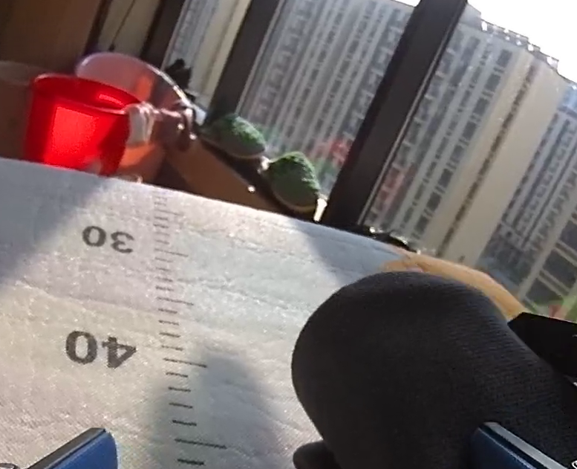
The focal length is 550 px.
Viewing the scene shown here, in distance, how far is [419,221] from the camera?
1.32 metres

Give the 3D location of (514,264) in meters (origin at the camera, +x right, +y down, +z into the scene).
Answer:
(0.499, 0.057, 1.164)

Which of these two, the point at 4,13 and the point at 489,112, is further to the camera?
the point at 4,13

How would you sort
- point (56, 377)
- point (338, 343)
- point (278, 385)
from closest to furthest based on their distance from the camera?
point (338, 343)
point (56, 377)
point (278, 385)

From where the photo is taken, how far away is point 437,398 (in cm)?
13.8

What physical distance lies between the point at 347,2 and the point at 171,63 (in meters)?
0.97

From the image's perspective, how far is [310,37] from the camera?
1619 mm

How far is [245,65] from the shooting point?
1796 mm

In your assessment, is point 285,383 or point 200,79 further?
point 200,79

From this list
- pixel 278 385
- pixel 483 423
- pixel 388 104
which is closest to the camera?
pixel 483 423

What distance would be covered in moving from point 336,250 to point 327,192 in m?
1.02

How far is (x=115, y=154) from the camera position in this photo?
4.648 ft

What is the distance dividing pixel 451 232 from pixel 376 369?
3.837 feet

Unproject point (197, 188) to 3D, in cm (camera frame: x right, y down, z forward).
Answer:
(-27.7, -14.4, 170.0)

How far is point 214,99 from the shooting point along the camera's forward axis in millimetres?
1841

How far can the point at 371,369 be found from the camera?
15.0 centimetres

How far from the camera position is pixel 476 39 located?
1225 mm

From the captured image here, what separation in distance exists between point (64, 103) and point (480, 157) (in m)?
0.99

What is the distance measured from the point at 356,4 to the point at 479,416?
1.54m

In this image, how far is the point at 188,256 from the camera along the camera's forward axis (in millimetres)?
327

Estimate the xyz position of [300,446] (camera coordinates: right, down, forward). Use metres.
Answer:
(0.005, 0.080, 0.201)

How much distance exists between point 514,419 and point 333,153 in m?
1.42

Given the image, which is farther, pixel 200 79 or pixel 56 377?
pixel 200 79
